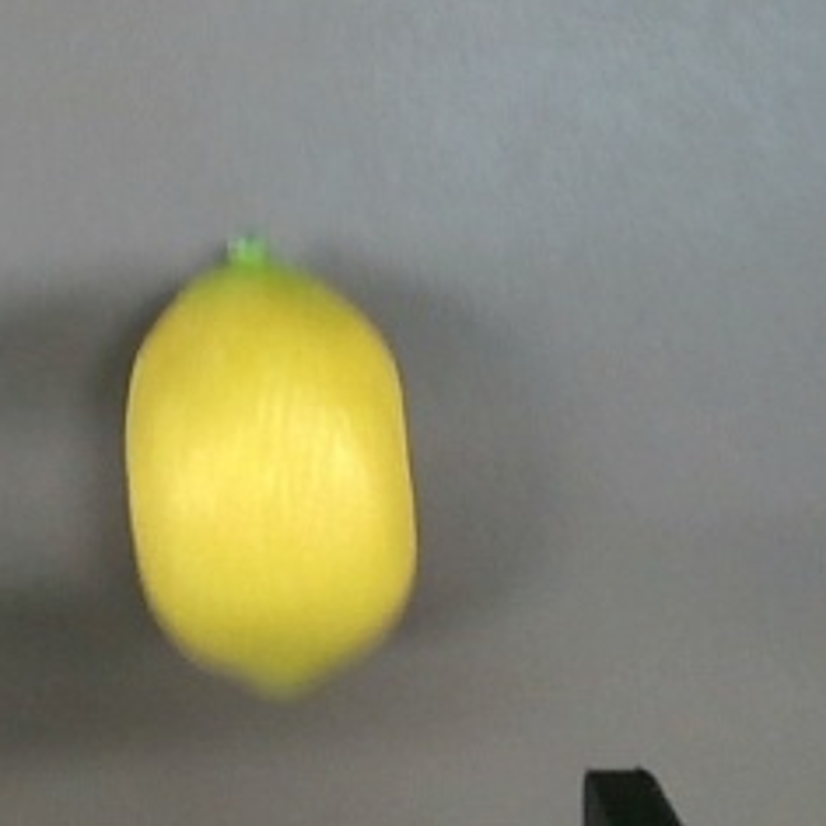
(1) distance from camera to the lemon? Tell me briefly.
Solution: 24.9 cm or so.
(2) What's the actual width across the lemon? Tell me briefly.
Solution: Approximately 5.4 cm.
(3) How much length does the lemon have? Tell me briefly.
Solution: Roughly 9.7 cm at its longest.
